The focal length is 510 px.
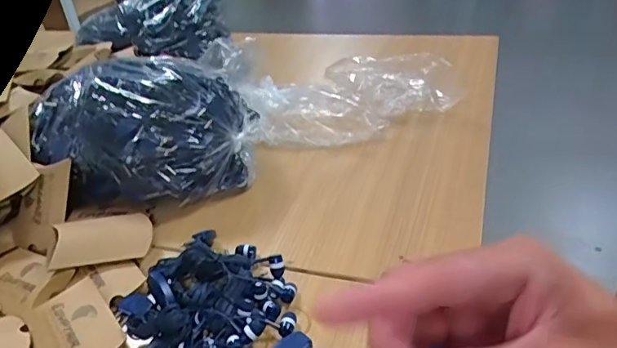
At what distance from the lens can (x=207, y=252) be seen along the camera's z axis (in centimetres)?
41.6

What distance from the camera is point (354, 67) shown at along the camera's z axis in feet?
2.26

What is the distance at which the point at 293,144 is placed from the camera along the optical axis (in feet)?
2.04

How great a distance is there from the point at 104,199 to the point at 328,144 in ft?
0.85

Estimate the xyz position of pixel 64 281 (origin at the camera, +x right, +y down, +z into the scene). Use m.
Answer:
(-0.211, 0.093, 0.440)

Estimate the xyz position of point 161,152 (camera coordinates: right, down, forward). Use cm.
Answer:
(-14.3, -2.1, 49.6)

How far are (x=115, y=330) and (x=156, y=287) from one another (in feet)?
0.14

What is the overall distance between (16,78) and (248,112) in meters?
0.32

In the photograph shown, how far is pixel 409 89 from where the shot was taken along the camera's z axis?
65.4 cm

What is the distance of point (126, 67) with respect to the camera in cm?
54.8

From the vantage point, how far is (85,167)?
0.51 m

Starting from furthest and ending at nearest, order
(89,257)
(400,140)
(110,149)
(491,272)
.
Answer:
1. (400,140)
2. (110,149)
3. (89,257)
4. (491,272)

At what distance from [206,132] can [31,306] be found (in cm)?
21.3

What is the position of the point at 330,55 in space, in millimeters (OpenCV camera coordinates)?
(41, -228, 977)

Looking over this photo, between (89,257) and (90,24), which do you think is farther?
(90,24)

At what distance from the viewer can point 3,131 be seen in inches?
21.21

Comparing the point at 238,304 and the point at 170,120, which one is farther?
the point at 170,120

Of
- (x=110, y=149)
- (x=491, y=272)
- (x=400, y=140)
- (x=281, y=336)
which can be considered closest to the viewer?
(x=491, y=272)

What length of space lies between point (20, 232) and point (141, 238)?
0.443 ft

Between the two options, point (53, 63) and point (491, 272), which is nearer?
point (491, 272)

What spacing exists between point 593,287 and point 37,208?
1.562ft

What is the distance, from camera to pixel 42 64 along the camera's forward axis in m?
0.66

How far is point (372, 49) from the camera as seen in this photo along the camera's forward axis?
0.98 metres
